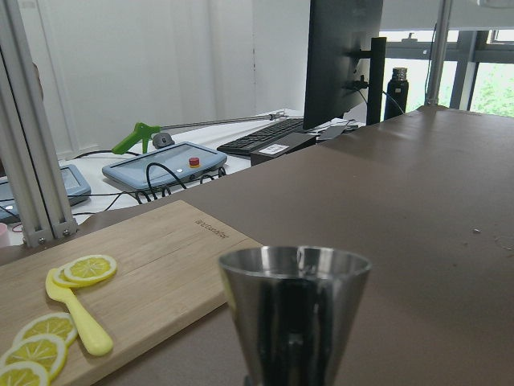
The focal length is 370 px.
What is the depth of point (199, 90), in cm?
264.4
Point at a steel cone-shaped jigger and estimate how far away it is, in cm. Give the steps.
Pixel: (293, 297)
Edges: (232, 316), (353, 316)
Size in pixels = 353 − 232 = 121 px
True size ≈ 3.5 cm
Distance = focal length × true size ÷ size in pixels = 370 × 3.5 ÷ 121 = 10.7 cm
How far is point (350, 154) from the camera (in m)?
0.854
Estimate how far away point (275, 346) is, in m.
0.106
